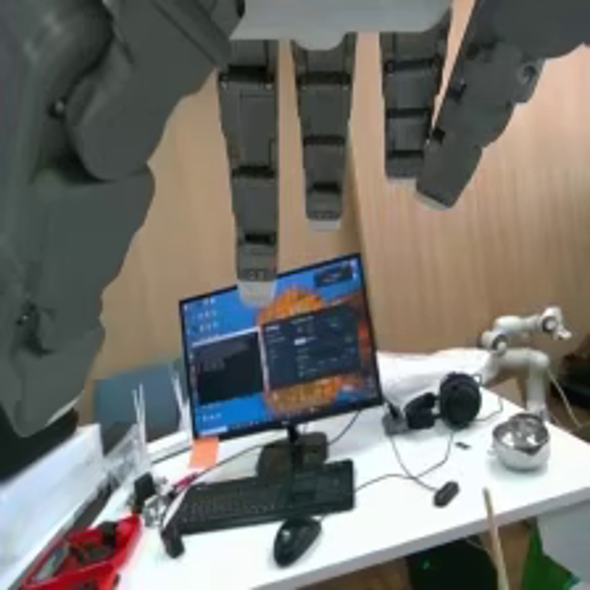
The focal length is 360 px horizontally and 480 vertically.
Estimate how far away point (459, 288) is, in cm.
254.6
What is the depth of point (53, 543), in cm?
92.4
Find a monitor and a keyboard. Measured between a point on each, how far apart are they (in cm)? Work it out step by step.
Monitor: at (306, 354), depth ~ 100.2 cm
Keyboard: at (327, 488), depth ~ 81.5 cm
Gap in the image plane ~ 21.1 cm
Depth gap = 100.2 - 81.5 = 18.7 cm
Straight-line distance = sqrt(gap in the image plane**2 + depth gap**2) = sqrt(21.1**2 + 18.7**2) = 28.2 cm
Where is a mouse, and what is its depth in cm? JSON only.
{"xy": [296, 536], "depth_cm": 67.0}
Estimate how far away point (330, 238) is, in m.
2.602
